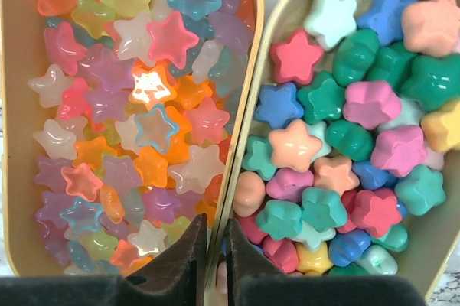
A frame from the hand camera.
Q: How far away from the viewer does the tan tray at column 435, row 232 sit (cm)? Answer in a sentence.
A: The photo places the tan tray at column 435, row 232 at a depth of 14.1 centimetres.
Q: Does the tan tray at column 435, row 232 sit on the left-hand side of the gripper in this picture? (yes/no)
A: no
